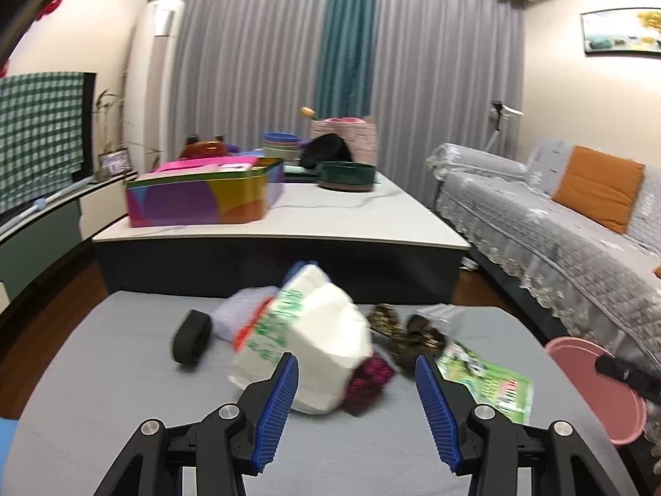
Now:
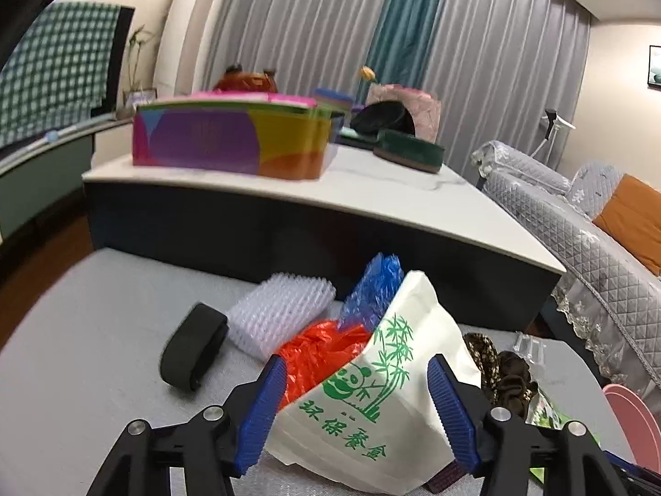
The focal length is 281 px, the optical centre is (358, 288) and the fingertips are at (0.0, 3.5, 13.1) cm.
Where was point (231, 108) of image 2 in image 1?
[194, 179]
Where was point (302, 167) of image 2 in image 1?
[250, 212]
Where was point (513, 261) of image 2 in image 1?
[426, 248]
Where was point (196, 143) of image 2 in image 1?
[174, 207]
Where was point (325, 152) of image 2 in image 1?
[265, 197]
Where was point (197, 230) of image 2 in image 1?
[184, 266]
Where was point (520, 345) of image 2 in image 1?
[433, 310]
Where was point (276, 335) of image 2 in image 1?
[245, 326]
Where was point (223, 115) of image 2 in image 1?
[189, 184]
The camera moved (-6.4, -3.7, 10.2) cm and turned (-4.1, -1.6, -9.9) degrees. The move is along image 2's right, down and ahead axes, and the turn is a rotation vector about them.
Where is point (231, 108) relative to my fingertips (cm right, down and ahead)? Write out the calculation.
Match in image 1: (194, 179)
Lens distortion: too large to triangulate
Depth by eye ≈ 20.1 cm
Right of the camera ≈ -11.8 cm
Down from the camera ≈ -16.6 cm
Offset = (right, down, depth) − fingertips = (-11.8, -16.6, 20.1) − (0.0, 3.5, 13.1) = (-11.8, -20.1, 7.0) cm
Is that point where the fingertips would close? no
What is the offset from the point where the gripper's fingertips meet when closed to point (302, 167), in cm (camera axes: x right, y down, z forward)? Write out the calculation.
Match in image 1: (250, 212)
Lens distortion: too large to triangulate
Depth by eye ≈ 24.5 cm
Right of the camera ≈ -5.3 cm
Down from the camera ≈ -11.4 cm
Offset = (right, down, depth) − fingertips = (-5.3, -11.4, 24.5) − (0.0, 3.5, 13.1) = (-5.3, -14.9, 11.4) cm
Is that point where the fingertips would close? no
